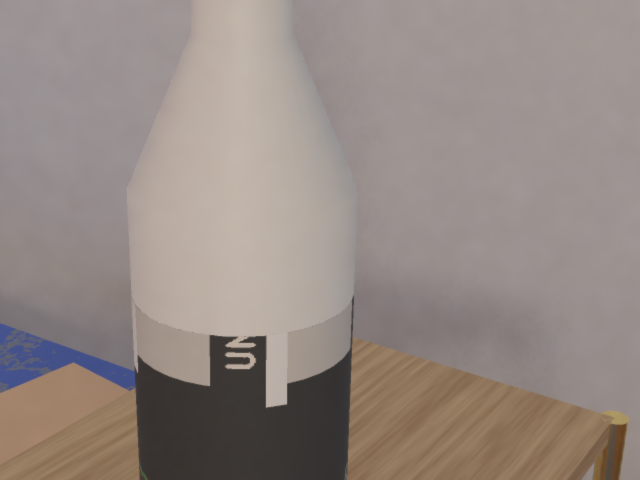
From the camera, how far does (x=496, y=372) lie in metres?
1.045

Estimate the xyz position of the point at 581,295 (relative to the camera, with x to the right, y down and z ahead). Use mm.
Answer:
(249, 53, 969)

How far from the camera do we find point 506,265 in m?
1.003

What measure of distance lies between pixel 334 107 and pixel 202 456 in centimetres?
75.8

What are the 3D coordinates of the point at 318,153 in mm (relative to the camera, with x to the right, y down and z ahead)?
(0, -27, 314)

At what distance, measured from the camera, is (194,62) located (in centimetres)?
30.9

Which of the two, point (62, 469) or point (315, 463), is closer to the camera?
point (315, 463)

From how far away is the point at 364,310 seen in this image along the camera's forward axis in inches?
43.80

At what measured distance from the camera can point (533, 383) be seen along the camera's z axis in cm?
102.5

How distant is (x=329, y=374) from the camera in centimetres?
33.5

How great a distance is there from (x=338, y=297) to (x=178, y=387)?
5.9 cm

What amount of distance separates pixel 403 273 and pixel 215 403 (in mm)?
758

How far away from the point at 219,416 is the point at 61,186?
1.045 metres

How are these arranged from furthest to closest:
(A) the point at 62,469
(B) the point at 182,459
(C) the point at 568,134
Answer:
(C) the point at 568,134, (A) the point at 62,469, (B) the point at 182,459

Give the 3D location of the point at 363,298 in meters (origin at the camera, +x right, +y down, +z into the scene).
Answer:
(0.047, 0.064, 1.108)

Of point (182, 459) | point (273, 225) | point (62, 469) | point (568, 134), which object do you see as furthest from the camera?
point (568, 134)

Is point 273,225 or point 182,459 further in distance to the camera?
point 182,459

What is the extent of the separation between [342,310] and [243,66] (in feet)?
0.283

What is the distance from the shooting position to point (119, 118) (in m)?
1.226

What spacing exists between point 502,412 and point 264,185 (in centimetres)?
31.4

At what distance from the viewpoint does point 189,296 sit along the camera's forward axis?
1.025ft

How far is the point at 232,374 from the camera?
1.046ft
